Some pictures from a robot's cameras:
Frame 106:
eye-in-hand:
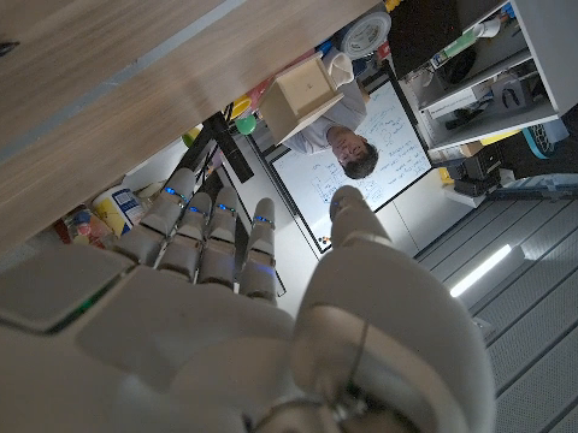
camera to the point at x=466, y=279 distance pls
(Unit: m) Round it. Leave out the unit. 1.9
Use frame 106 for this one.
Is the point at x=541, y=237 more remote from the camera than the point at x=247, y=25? Yes
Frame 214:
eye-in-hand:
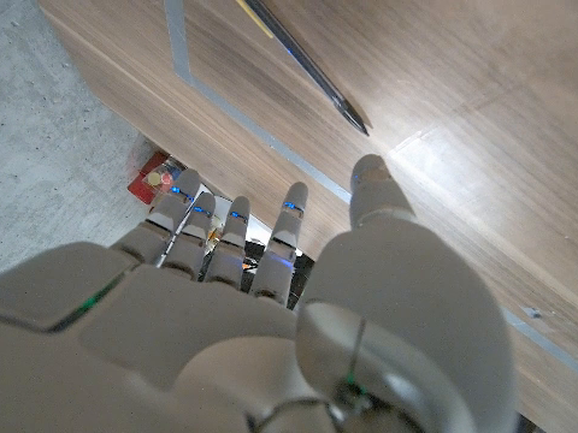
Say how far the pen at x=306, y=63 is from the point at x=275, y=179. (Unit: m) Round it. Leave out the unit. 0.2
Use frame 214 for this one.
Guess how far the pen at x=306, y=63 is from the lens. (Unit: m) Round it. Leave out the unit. 0.2
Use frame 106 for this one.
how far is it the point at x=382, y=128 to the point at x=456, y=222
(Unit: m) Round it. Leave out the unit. 1.2
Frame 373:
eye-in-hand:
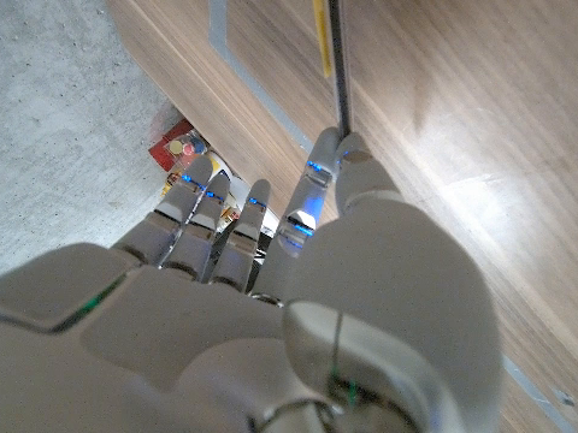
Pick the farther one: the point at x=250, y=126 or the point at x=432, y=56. point at x=250, y=126
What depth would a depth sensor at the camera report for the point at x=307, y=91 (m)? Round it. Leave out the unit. 0.2
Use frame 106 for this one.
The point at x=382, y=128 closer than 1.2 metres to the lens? No
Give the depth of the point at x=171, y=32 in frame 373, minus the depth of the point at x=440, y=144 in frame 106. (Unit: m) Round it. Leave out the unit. -2.1
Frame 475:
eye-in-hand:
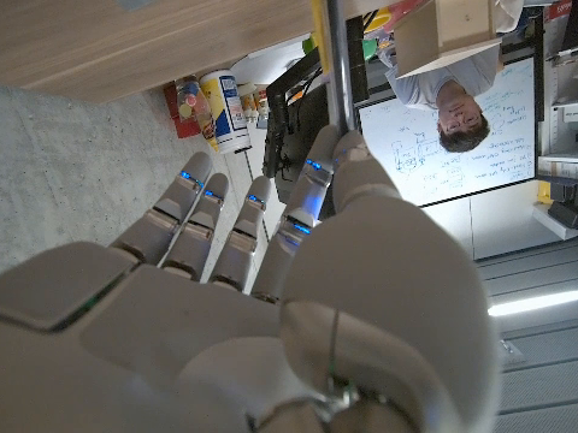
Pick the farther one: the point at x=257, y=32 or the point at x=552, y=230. point at x=552, y=230
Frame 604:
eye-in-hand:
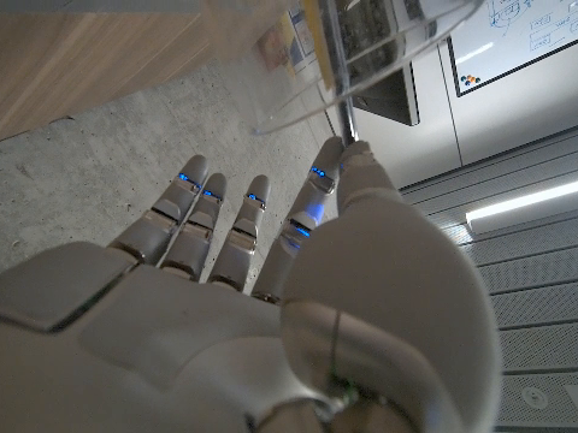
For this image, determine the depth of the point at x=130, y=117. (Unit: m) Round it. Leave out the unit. 0.5
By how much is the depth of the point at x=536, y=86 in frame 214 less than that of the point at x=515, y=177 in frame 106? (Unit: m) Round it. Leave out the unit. 2.3
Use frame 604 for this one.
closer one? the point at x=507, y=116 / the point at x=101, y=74 point at x=101, y=74
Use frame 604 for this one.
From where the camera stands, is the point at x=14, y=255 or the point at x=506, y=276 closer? point at x=14, y=255
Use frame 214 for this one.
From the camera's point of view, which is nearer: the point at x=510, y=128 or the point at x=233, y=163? point at x=510, y=128
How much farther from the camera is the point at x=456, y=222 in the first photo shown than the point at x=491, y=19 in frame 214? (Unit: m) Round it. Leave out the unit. 2.6
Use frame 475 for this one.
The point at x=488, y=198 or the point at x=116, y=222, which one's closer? point at x=116, y=222
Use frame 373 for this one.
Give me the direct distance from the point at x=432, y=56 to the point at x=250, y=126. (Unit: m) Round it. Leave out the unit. 0.2
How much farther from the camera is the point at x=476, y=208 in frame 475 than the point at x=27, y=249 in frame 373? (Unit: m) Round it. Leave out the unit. 1.7
